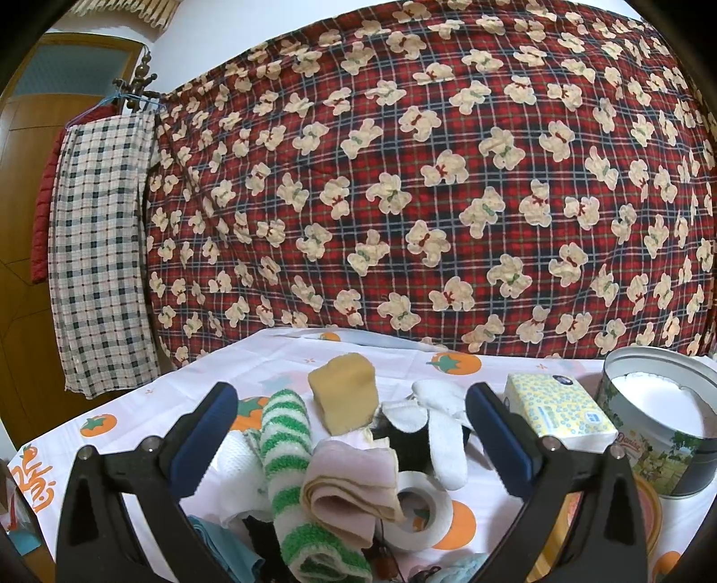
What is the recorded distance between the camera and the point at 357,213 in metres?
0.45

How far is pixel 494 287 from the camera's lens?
15.84 inches

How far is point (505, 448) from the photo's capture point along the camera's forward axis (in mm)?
70

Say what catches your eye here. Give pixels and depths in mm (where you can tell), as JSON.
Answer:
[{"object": "green-and-white striped fuzzy sock", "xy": [287, 467], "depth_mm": 138}, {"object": "checked cloth", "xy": [99, 251]}, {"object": "tan sponge block", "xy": [343, 390], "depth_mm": 245}, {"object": "folded pink cloth", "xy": [350, 489], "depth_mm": 105}]

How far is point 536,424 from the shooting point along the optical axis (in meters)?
0.17

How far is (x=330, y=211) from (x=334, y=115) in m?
0.20

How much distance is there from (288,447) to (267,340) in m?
0.43

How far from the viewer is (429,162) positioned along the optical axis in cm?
38.6

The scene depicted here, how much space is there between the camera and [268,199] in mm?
519

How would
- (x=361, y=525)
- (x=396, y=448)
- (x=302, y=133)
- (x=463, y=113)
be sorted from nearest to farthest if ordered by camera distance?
1. (x=361, y=525)
2. (x=396, y=448)
3. (x=463, y=113)
4. (x=302, y=133)

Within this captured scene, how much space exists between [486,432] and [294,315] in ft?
1.82

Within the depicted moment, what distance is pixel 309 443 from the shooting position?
0.578 feet

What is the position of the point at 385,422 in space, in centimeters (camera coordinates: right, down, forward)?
(2.9, 9.5, 21.1)

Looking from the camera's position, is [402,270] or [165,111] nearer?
[402,270]

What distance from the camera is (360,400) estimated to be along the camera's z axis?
0.827ft

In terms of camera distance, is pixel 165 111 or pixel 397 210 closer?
pixel 397 210

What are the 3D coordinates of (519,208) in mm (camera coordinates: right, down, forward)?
(264, -155, 352)

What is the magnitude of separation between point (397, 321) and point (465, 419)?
29.6 cm
